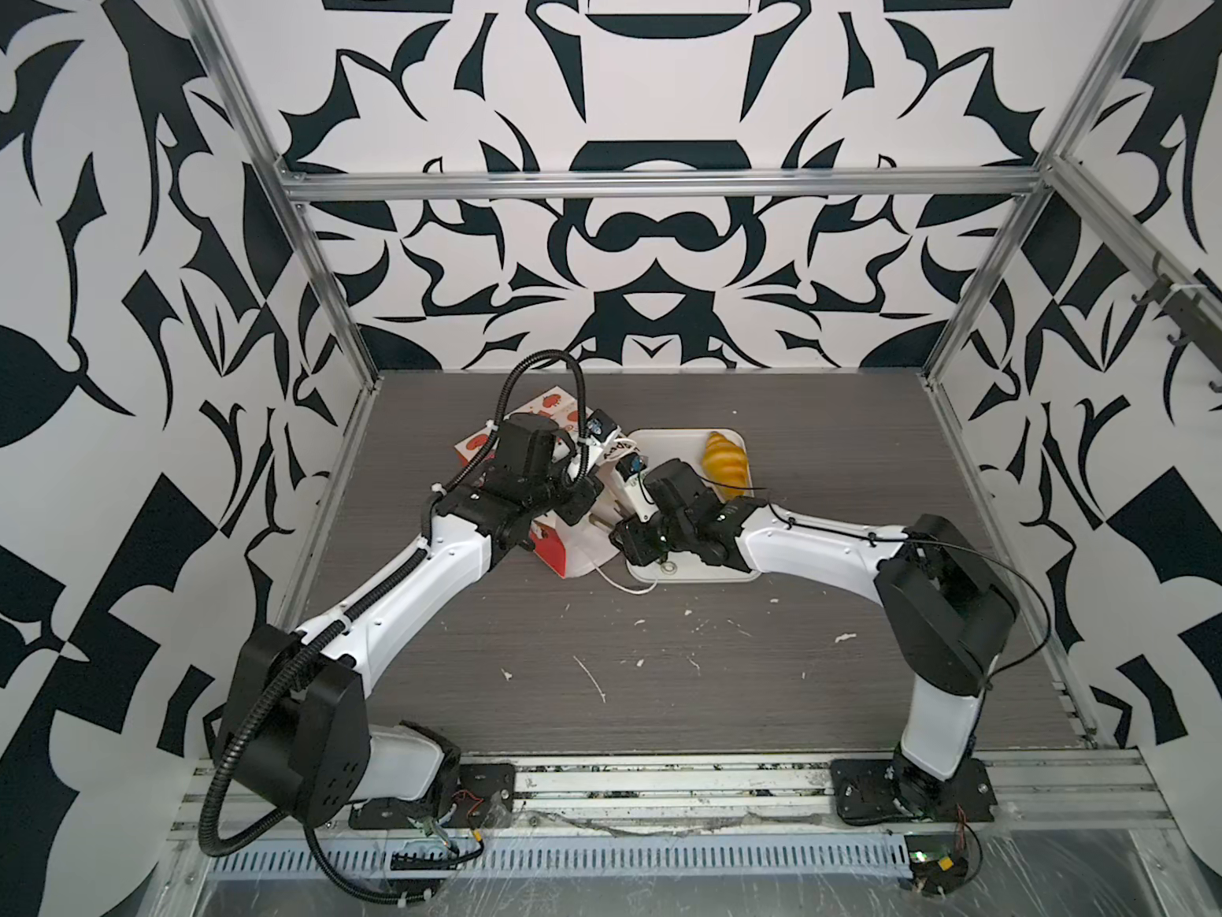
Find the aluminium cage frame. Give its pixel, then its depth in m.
(1120, 786), 0.770 m
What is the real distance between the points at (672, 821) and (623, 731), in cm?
11.9
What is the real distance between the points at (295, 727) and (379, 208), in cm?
85.0
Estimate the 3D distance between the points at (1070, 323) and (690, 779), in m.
0.86
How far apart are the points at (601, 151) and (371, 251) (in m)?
0.45
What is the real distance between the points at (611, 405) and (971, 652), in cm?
87.6
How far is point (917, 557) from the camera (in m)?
0.54
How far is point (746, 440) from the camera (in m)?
1.10
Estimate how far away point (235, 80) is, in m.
0.82
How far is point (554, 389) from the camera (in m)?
1.06
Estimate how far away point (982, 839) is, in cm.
71.5
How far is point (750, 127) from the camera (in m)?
0.90
